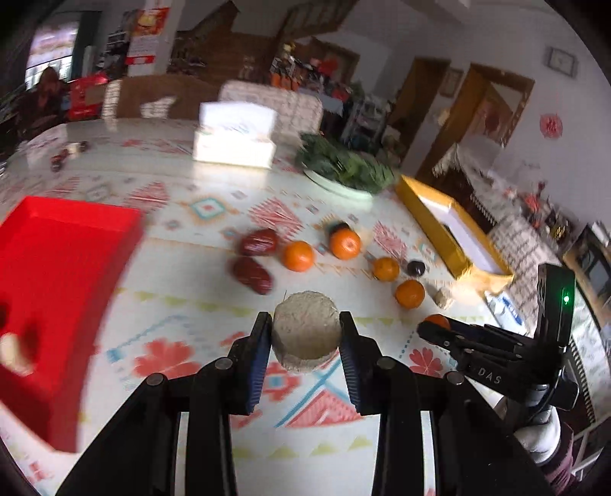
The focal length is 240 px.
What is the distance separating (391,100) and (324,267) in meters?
4.207

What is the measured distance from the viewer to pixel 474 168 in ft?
4.153

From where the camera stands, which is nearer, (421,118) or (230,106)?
(230,106)

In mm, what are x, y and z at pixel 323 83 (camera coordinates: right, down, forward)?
(237, -2211, 2388)

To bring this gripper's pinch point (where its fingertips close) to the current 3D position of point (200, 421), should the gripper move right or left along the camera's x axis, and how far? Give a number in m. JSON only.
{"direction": "left", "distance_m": 0.030}

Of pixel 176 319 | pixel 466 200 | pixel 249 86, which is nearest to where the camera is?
pixel 176 319

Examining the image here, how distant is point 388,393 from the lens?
65mm

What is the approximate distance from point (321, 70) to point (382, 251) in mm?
3107

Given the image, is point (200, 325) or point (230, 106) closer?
point (200, 325)

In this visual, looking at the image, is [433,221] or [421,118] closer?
[433,221]

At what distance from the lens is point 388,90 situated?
3.242 metres

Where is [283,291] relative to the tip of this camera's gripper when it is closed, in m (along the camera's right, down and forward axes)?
(-0.020, -0.001, 0.099)

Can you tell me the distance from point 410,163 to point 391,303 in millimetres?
3131

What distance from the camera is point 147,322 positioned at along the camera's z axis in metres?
0.157

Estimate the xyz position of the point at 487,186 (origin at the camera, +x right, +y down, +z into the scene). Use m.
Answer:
(1.211, -0.469, 1.156)

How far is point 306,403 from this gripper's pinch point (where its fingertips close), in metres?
0.082

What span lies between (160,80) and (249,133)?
64.1cm

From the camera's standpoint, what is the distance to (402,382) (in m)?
0.066

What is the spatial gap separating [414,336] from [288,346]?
19.0 cm

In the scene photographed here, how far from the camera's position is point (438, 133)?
7.320 feet

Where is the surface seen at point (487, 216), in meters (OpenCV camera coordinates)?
(1.193, -0.268, 1.180)

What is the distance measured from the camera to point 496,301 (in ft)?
1.037

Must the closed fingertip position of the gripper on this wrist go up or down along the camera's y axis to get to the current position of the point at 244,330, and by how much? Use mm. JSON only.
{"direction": "down", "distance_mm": 26}

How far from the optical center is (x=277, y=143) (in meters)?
0.545

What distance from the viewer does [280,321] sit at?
0.115 metres

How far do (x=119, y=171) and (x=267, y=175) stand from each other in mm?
268

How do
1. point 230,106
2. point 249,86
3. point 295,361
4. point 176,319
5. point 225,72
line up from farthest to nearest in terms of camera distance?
point 225,72
point 249,86
point 230,106
point 176,319
point 295,361
